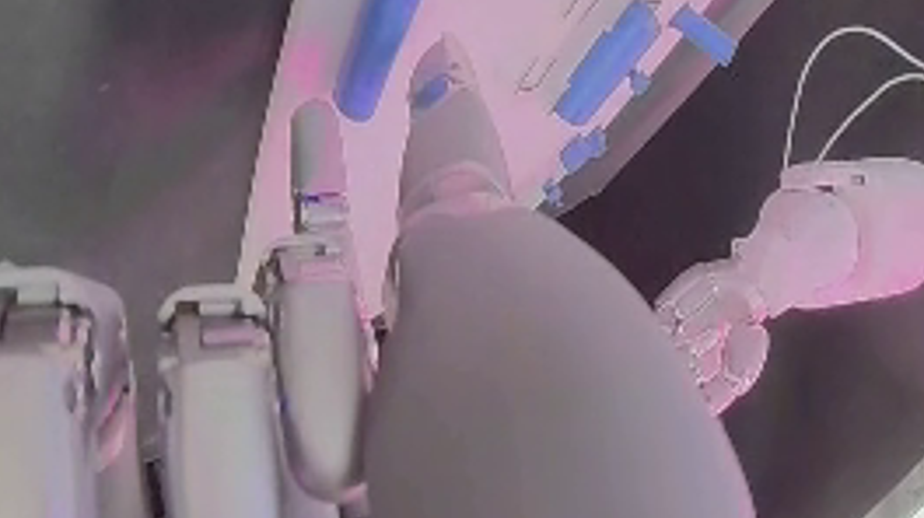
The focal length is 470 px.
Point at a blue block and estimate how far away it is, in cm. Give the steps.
Position in the image: (614, 54)
Edges: (567, 122), (652, 2)
Size in pixels = sqrt((652 - 567)^2 + (122 - 2)^2) = 147 px
Real size ≈ 6.4 cm
Depth = focal length * real size / size in pixels = 470 * 6.4 / 147 = 20.5 cm
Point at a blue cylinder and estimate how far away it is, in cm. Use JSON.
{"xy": [386, 15], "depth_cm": 11.4}
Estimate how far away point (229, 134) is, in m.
0.136
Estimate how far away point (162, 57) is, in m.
0.099
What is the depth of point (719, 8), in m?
0.399
